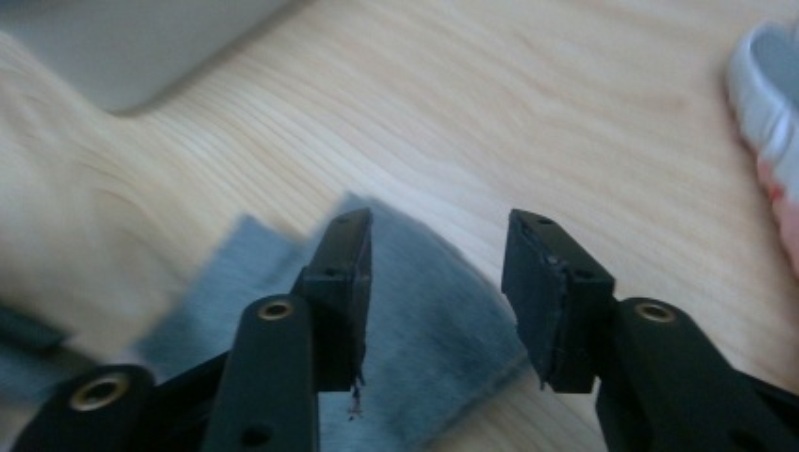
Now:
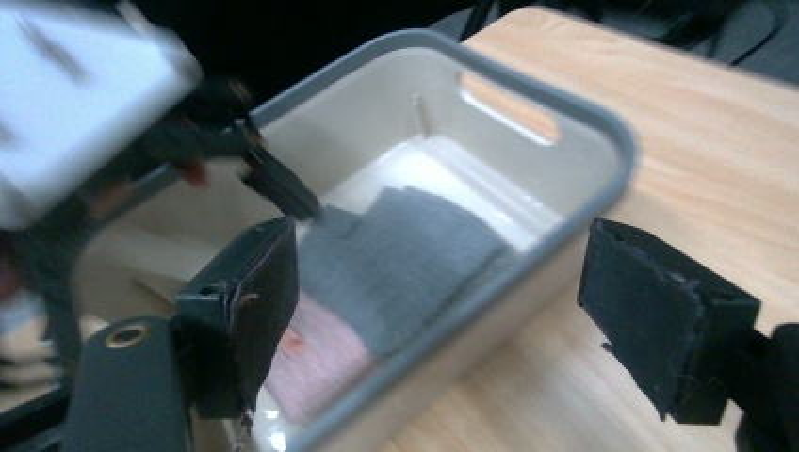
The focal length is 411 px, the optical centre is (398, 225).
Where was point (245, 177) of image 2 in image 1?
moved
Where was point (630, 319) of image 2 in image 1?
on the gripper
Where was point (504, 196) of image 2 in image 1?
out of view
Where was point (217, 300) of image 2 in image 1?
on the gripper
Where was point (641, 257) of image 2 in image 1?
on the gripper
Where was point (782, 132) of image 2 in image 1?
out of view
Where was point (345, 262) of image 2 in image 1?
out of view
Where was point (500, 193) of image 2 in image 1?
out of view
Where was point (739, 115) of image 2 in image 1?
out of view
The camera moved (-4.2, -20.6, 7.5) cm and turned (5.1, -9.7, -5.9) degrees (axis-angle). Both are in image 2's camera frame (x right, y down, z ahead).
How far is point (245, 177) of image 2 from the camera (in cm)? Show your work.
Same point in image 1: it moved, so can't triangulate
Depth by eye ≈ 19.6 cm
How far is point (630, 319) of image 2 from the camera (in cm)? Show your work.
Same point in image 1: it moves with the camera, so can't triangulate
Depth by eye ≈ 8.2 cm
